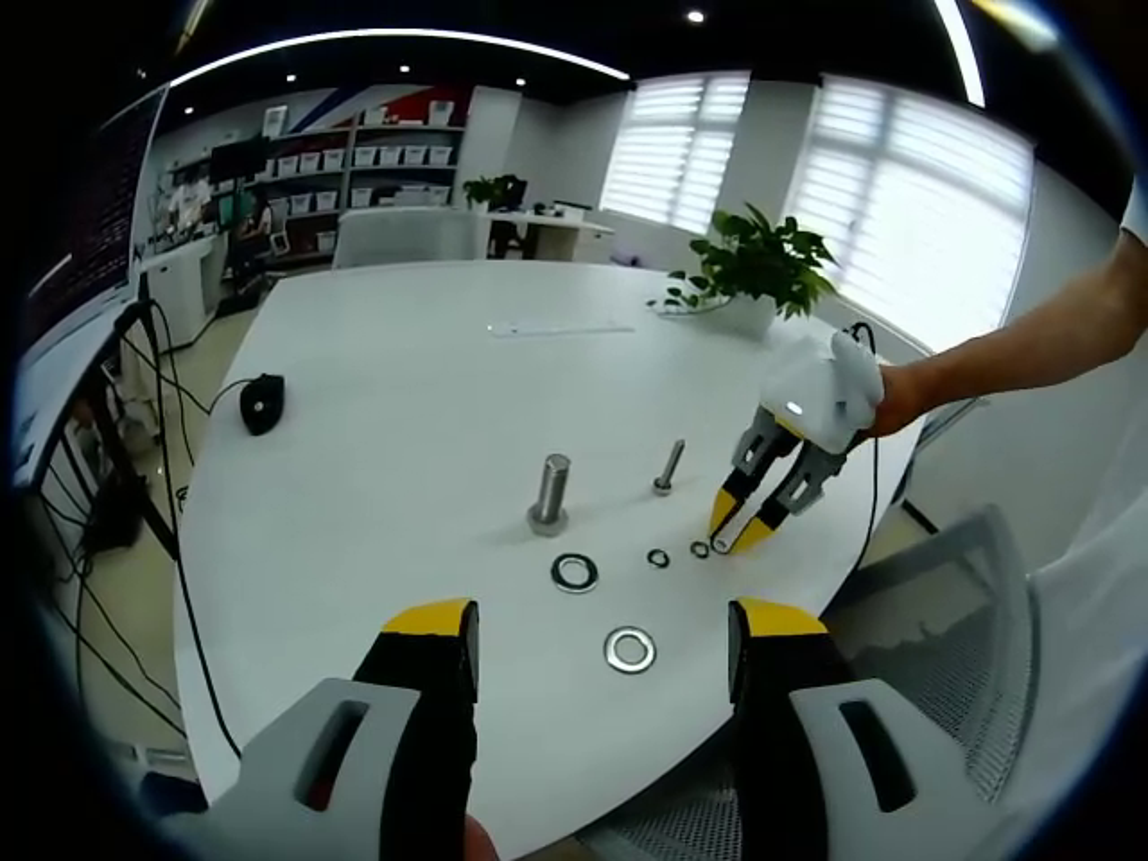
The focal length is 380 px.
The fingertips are 130mm off the work surface.
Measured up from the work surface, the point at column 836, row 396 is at 178mm.
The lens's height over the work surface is 243mm.
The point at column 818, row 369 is 187mm above the work surface.
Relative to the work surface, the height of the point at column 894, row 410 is 177mm.
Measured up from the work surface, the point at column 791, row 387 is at 169mm.
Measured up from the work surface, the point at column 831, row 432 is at 156mm.
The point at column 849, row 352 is 208mm above the work surface.
